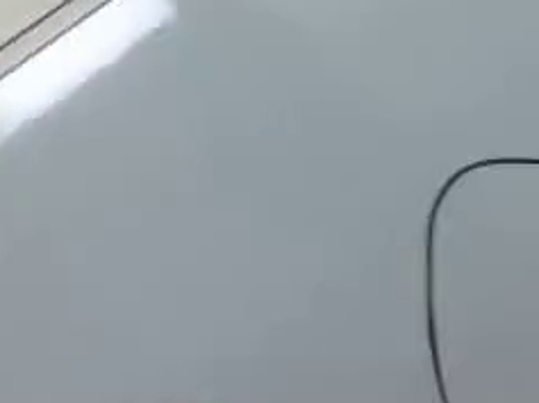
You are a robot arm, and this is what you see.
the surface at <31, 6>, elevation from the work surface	0 millimetres
